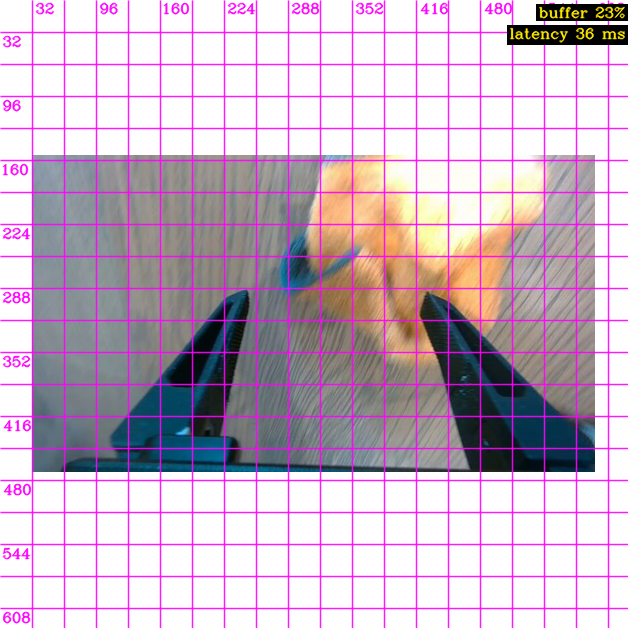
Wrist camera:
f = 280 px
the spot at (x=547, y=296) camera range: 163 millimetres
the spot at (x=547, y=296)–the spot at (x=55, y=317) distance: 381 millimetres
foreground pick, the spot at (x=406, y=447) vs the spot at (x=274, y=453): The spot at (x=406, y=447)
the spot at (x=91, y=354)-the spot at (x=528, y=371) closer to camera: The spot at (x=528, y=371)
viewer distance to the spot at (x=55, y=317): 257 millimetres
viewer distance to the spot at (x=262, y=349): 224 millimetres
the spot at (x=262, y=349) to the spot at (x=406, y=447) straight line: 152 millimetres
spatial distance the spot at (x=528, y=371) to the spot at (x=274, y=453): 235 millimetres
